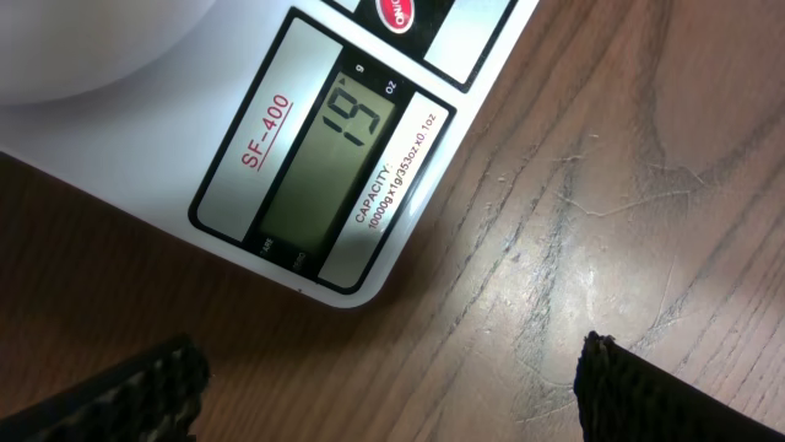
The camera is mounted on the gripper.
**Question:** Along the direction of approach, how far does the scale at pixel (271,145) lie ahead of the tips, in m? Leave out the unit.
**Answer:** 0.043

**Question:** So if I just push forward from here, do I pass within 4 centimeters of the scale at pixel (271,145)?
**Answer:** no

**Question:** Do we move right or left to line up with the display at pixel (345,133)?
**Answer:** left

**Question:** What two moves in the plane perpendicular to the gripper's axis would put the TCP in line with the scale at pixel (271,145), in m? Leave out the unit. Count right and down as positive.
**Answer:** -0.035, -0.041

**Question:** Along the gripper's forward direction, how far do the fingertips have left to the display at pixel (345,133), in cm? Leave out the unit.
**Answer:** 4.8

